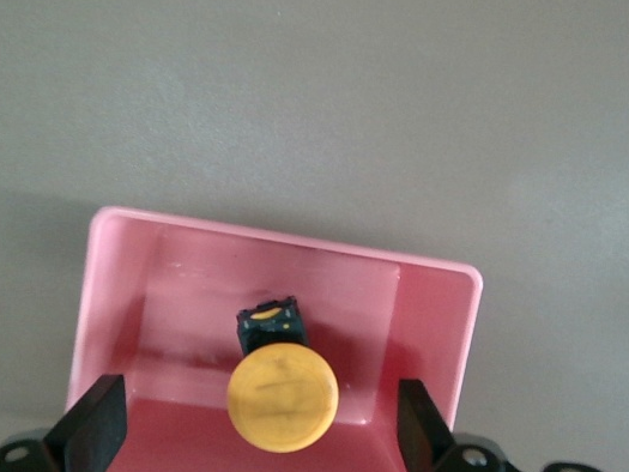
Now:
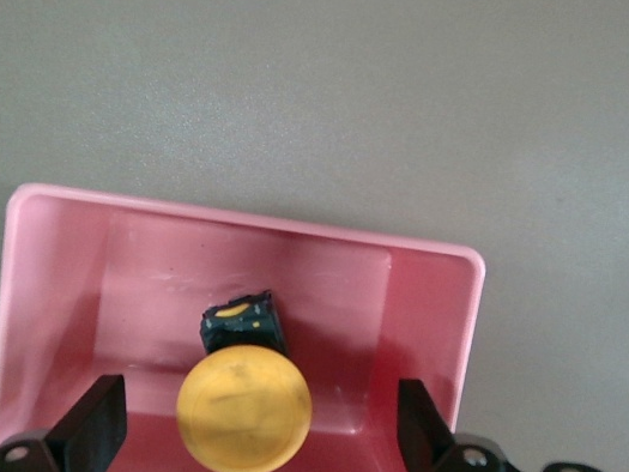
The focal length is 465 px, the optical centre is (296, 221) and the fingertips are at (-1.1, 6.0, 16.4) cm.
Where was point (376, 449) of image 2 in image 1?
[385, 438]
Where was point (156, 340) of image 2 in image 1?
[192, 337]
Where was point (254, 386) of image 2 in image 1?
[293, 377]
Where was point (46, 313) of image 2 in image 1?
[110, 312]
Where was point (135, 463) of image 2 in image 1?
[174, 445]
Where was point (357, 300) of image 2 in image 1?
[369, 306]
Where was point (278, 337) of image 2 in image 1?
[304, 337]
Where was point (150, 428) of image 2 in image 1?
[185, 415]
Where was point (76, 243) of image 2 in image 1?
[132, 253]
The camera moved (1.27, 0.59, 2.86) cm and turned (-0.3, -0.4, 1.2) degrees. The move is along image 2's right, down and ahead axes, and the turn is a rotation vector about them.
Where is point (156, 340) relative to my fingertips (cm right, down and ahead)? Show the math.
In image 1: (192, 337)
Lens distortion: small
Without the rotation = (192, 337) rotated by (0.3, 0.4, -1.2) degrees = (198, 336)
Shift in x = 198 - 156 = 42 px
Pixels from centre = 198 - 296 = -98 px
Depth = (focal length · move right - pixels from centre · move ahead) / shift = (465 · 1.27 - (-98) · 2.86) / 42 = (590.55 - (-280.28)) / 42 = 870.83 / 42 = 20.7 cm
Right of the camera = (x - centre x) · depth / focal length = (156 - 296) · 20.7 / 465 = -6.2 cm
Down from the camera = (y - centre y) · depth / focal length = (340 - 221) · 20.7 / 465 = 5.3 cm
Offset = (right, down, depth) - fingertips = (-6.2, 5.3, 20.7) - (-1.1, 6.0, 16.4) = (-5.1, -0.7, 4.3) cm
Would the fingertips close on that exact spot? no
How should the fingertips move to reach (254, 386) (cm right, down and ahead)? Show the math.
In image 1: (293, 377)
Lens distortion: small
Without the rotation = (293, 377) rotated by (0.3, 0.4, -1.2) degrees = (299, 374)
Shift in x = 299 - 254 = 45 px
Pixels from centre = 299 - 296 = 3 px
Depth = (focal length · move right - pixels from centre · move ahead) / shift = (465 · 1.27 - 3 · 2.86) / 45 = (590.55 - 8.58) / 45 = 581.97 / 45 = 12.9 cm
Right of the camera = (x - centre x) · depth / focal length = (254 - 296) · 12.9 / 465 = -1.2 cm
Down from the camera = (y - centre y) · depth / focal length = (386 - 221) · 12.9 / 465 = 4.6 cm
Offset = (right, down, depth) - fingertips = (-1.2, 4.6, 12.9) - (-1.1, 6.0, 16.4) = (-0.1, -1.4, -3.5) cm
Would the fingertips close on that exact spot? maybe
